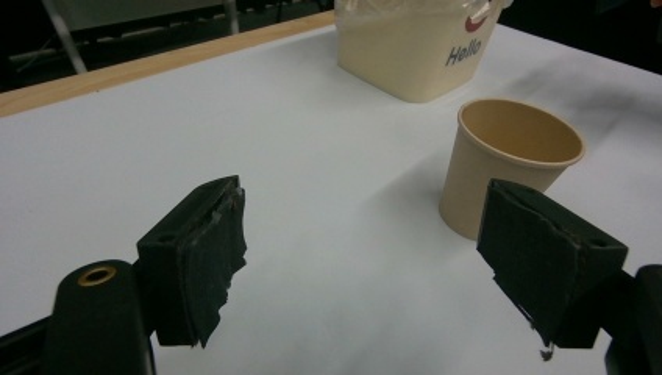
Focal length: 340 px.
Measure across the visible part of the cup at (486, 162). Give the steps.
True size ~ 9.5 cm
Opposite edges: (439, 206), (544, 111)
Apparent size = sqrt((544 - 439)**2 + (206 - 111)**2) = 142 px
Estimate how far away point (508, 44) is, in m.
0.54
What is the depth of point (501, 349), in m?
0.19
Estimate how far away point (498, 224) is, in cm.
9.0
